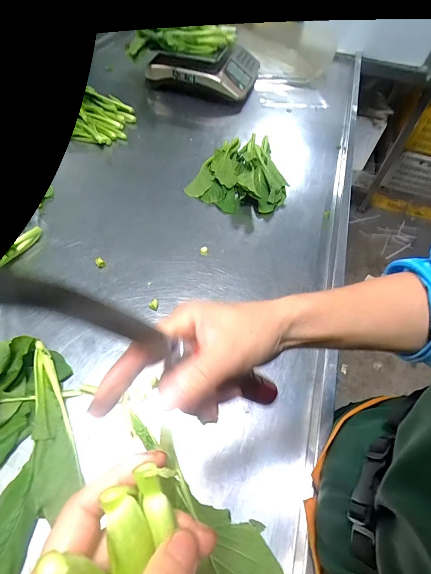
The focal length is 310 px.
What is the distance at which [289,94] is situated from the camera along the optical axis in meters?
1.257

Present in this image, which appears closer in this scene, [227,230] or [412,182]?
[227,230]

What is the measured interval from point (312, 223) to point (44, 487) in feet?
2.263

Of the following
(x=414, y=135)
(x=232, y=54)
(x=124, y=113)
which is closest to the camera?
(x=124, y=113)

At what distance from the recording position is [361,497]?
11.06 inches

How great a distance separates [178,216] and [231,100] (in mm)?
636

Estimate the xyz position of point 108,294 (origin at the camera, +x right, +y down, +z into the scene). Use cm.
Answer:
(-19.7, 1.3, 56.4)

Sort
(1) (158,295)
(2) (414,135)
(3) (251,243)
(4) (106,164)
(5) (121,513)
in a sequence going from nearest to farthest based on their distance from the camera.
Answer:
(5) (121,513)
(1) (158,295)
(3) (251,243)
(4) (106,164)
(2) (414,135)

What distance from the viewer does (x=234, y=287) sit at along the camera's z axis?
1.942ft

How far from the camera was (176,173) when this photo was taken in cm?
83.4

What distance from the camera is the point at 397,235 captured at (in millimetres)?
2097

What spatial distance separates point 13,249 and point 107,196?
256mm

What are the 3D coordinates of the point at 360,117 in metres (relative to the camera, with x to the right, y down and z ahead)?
(0.824, -0.964, 1.749)

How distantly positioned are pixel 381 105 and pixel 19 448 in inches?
92.25

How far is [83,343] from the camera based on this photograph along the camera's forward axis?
0.513 metres

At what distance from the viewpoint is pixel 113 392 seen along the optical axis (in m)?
0.177

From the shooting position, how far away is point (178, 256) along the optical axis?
0.641 metres

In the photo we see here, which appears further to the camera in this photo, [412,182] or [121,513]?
[412,182]

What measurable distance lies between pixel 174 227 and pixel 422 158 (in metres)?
2.268

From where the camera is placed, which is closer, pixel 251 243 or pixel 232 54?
pixel 251 243

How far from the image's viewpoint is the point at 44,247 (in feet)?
2.089

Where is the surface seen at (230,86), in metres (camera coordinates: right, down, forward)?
(0.054, -0.712, 1.088)

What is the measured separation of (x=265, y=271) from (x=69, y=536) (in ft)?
1.774
